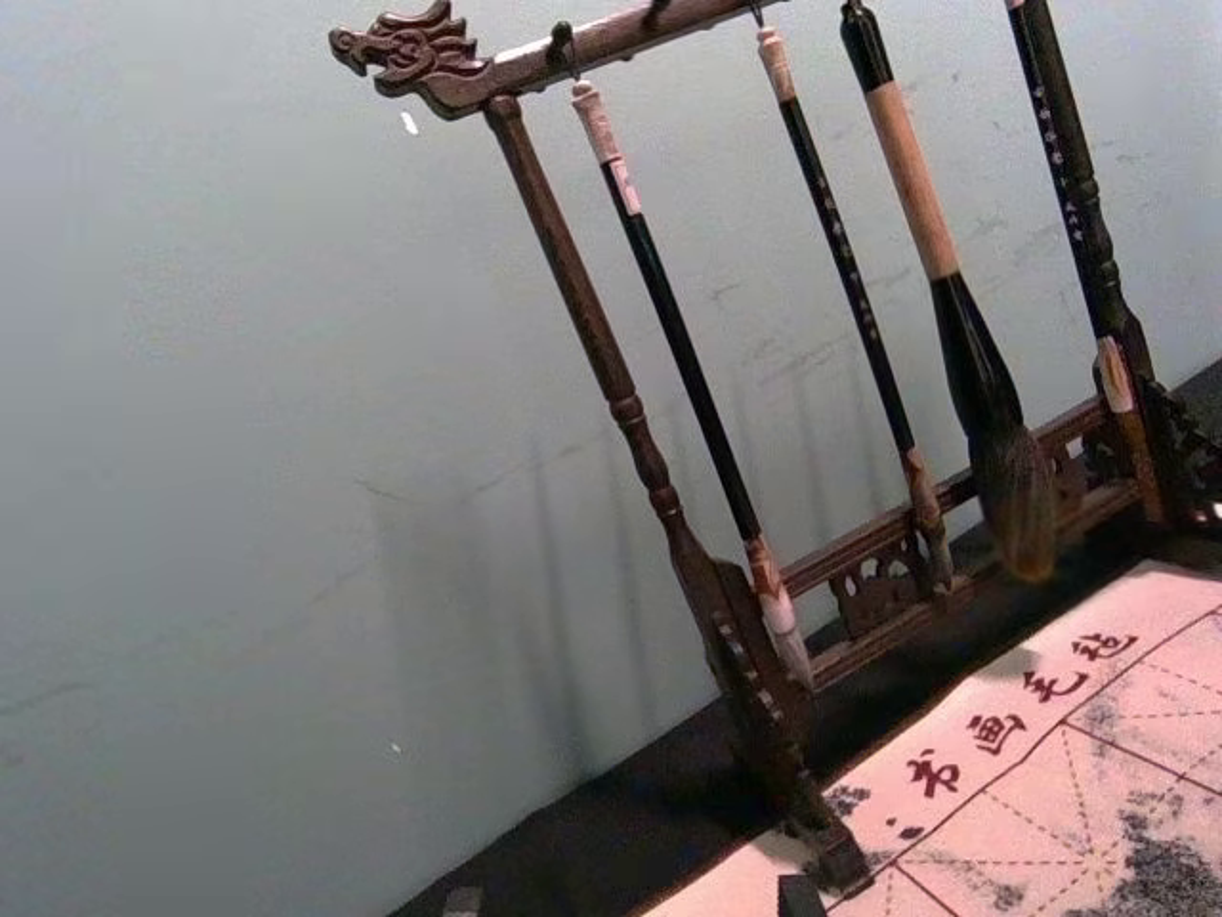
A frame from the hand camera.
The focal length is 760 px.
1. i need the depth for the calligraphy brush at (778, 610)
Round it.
Roughly 26 cm.
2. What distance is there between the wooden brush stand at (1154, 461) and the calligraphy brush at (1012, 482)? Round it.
Around 9 cm.
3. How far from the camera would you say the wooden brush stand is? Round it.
I'd say 30 cm.
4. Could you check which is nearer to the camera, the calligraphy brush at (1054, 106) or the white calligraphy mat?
That's the white calligraphy mat.
